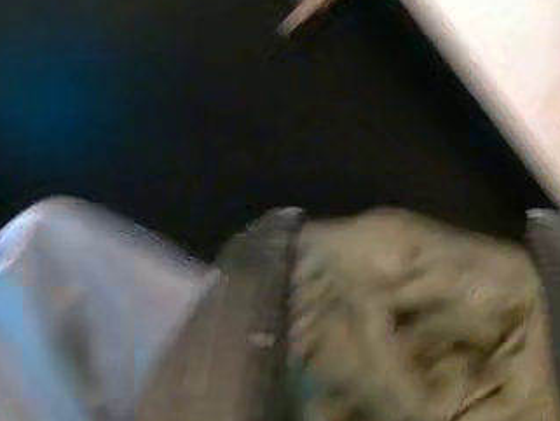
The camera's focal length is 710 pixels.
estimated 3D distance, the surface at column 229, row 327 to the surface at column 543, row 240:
1.9 in
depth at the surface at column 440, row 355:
41.0 in
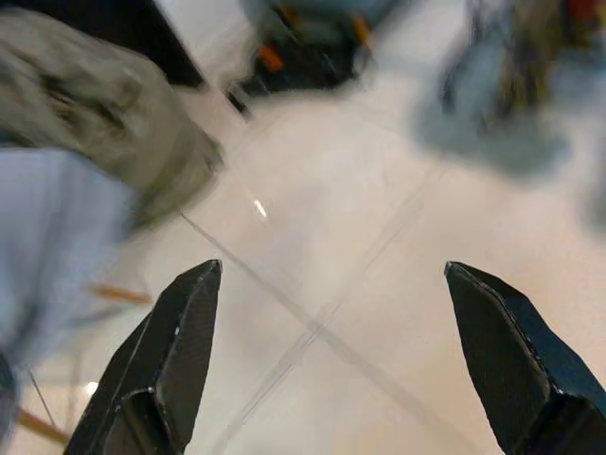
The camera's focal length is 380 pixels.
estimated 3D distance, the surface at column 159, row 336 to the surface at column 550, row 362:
2.9 in
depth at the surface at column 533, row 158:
36.7 in
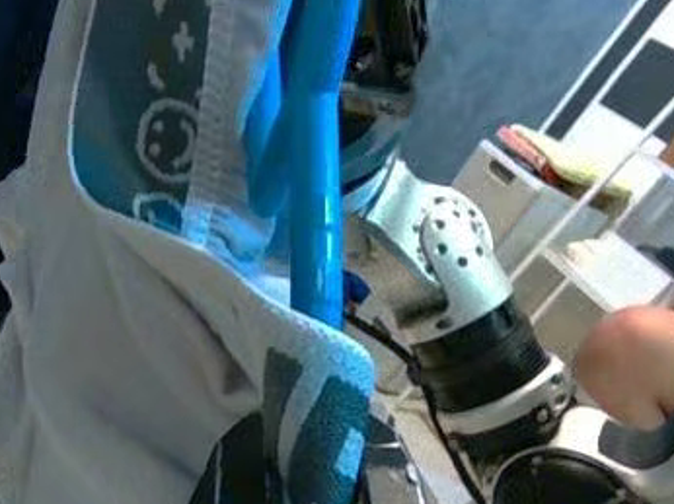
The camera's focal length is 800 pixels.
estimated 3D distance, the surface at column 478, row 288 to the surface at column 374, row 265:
2.0 in
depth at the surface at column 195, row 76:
4.7 in
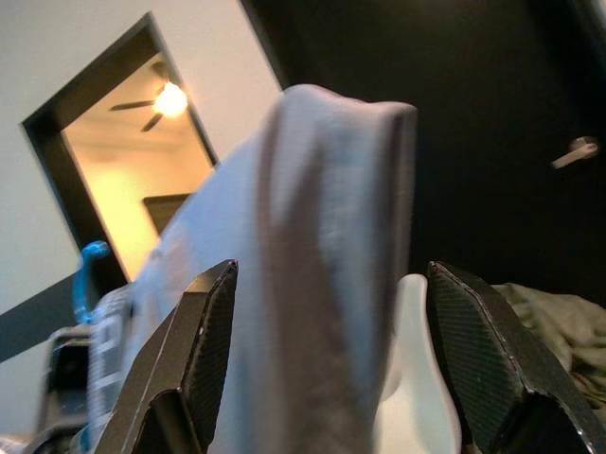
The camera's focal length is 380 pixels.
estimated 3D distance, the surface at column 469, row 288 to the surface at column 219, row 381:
2.5 in
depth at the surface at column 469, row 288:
3.6 in
